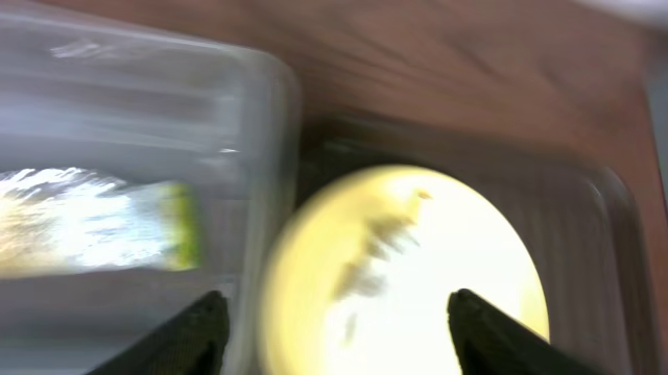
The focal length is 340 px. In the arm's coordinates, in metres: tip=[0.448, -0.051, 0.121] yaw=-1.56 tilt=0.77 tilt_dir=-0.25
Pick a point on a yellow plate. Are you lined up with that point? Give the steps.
Yellow plate: at (476, 259)
Spot straight below the gripper: (288, 295)
Offset right in the picture ≈ 0.128 m
Offset up in the picture ≈ 0.024 m
Picture right, in the arm's axes = (cos(yaw), sin(yaw)) = (cos(-1.56), sin(-1.56)) = (0.011, -1.000)
Picture up, in the arm's axes = (-sin(yaw), cos(yaw)) = (1.000, 0.011)
Move = offset right · picture right + offset up · picture up = 0.128 · (0.011, -1.000) + 0.024 · (1.000, 0.011) = (0.025, -0.128) m
Target = tip + move = (0.448, -0.051) + (0.025, -0.128) = (0.473, -0.179) m
Length of the move = √(0.025² + (-0.128)²) = 0.130 m
Lined up (within 0.02 m)? 0.130 ≥ 0.02, so no
